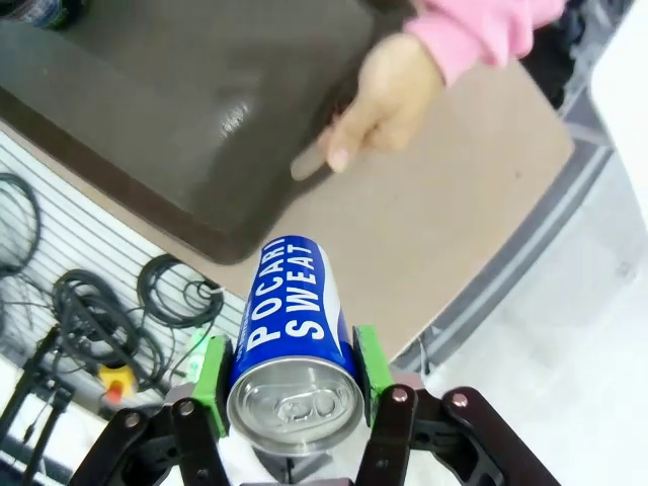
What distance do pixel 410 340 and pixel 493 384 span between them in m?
1.150

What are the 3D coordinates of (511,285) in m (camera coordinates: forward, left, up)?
(1.787, -0.995, -0.174)

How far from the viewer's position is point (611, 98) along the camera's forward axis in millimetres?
553

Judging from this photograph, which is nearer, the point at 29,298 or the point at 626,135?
the point at 626,135

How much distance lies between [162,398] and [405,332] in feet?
1.989

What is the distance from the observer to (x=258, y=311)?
146mm

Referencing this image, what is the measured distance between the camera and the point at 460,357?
5.968ft

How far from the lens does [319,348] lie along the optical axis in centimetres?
12.0

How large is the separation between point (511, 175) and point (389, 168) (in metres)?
0.230

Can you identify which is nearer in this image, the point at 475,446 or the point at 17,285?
the point at 475,446

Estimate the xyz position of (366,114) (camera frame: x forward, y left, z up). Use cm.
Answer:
(23.5, -2.8, 9.2)

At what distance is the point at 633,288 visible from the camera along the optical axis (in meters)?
1.118

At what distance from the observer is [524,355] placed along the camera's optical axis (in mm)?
1478

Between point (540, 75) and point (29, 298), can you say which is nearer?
point (29, 298)

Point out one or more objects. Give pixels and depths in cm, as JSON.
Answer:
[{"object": "Pocari Sweat can", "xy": [289, 334], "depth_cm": 12.5}]

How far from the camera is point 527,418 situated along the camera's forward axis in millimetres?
1243

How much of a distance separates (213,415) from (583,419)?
1443 millimetres

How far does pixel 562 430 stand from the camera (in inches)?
41.54
